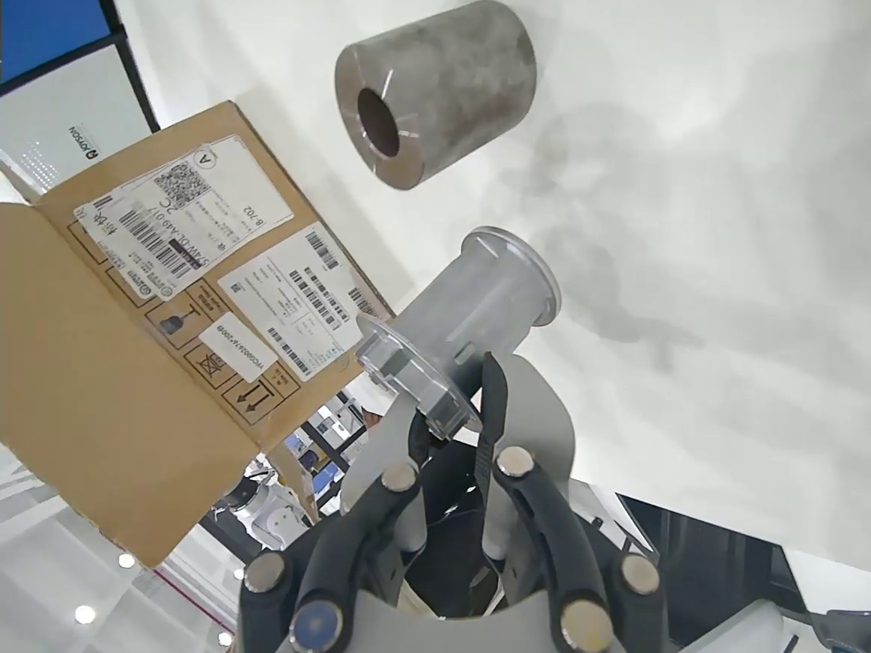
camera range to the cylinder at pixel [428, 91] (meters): 0.090
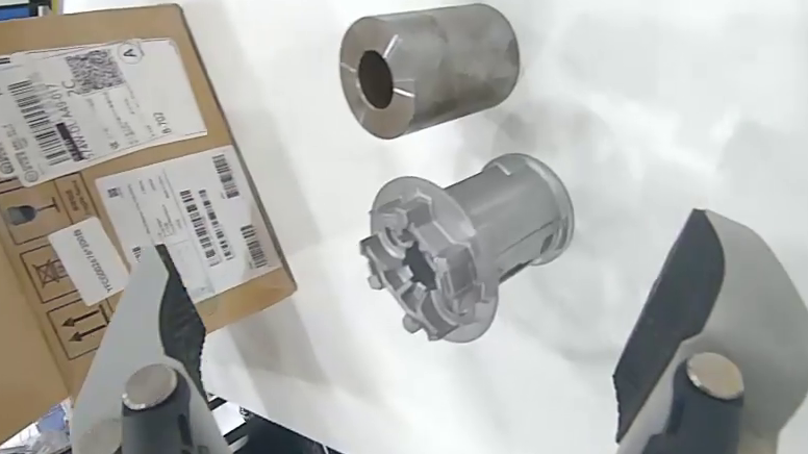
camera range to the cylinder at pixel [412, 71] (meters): 0.145
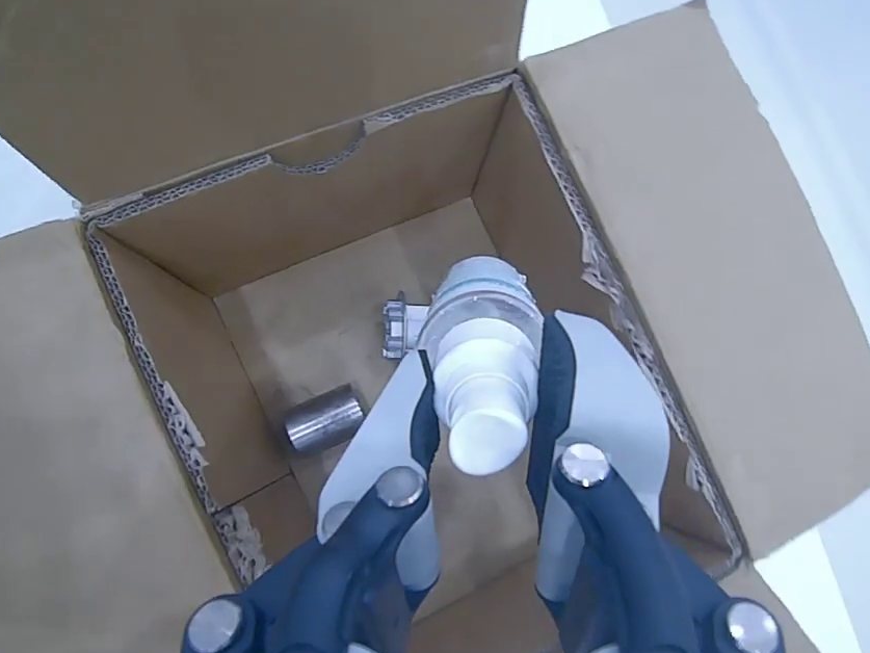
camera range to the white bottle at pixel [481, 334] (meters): 0.118
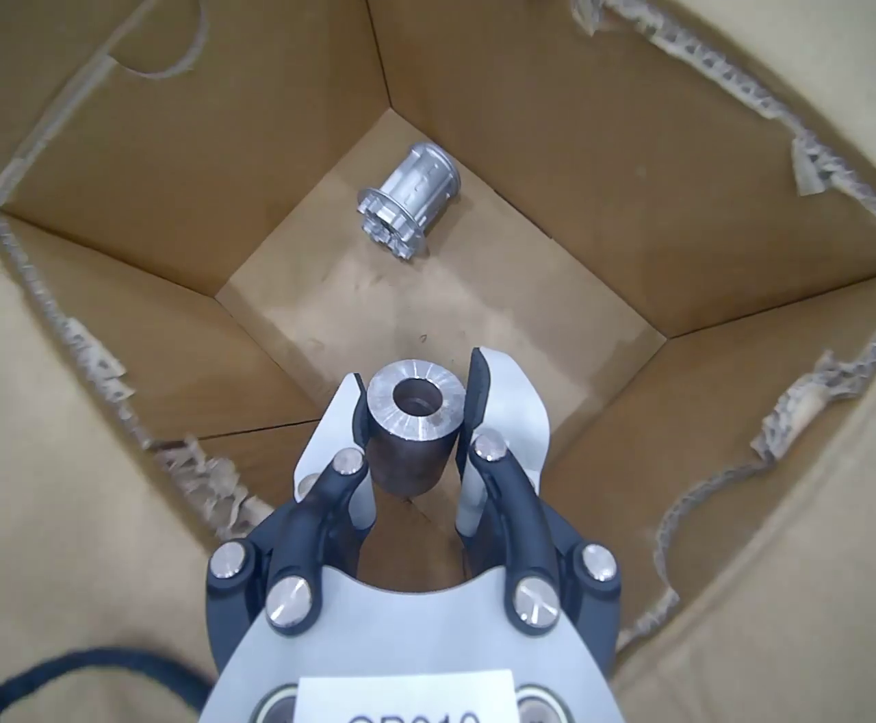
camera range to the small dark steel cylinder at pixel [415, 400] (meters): 0.123
